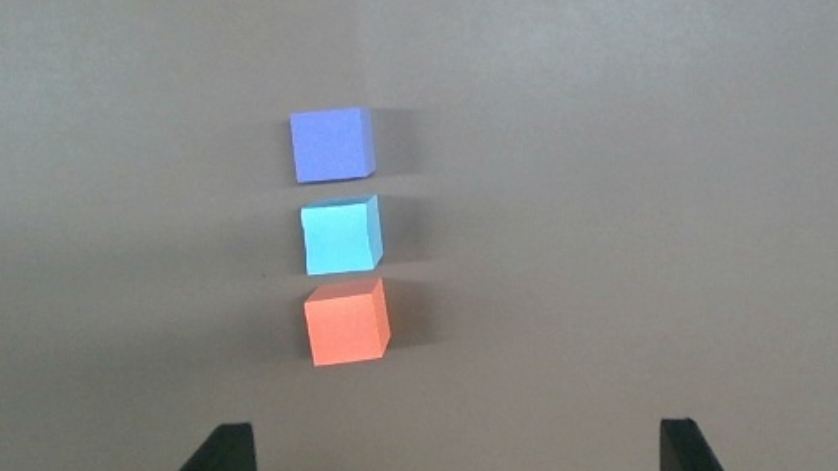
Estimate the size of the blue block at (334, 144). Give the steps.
True size ≈ 6.9 cm
Edges: (292, 148), (372, 141)
Apparent size = √((372 - 292)² + (148 - 141)²) = 80 px
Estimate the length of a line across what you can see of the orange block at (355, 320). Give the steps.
True size ≈ 6.9 cm
Edges: (309, 327), (386, 316)
Apparent size = √((386 - 309)² + (327 - 316)²) = 78 px
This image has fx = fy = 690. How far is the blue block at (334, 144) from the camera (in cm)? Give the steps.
Distance from the camera = focal length × true size / apparent size = 690 × 6.9 / 80 = 59.5 cm
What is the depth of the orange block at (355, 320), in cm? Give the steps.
Distance from the camera = focal length × true size / apparent size = 690 × 6.9 / 78 = 61.0 cm
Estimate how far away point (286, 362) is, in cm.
67.9
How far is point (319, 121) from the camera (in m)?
0.59
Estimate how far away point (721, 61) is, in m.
0.65
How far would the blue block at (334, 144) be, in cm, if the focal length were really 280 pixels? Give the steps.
Distance from the camera = focal length × true size / apparent size = 280 × 6.9 / 80 = 24.1 cm
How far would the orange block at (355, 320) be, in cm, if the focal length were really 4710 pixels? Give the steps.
Distance from the camera = focal length × true size / apparent size = 4710 × 6.9 / 78 = 416.7 cm
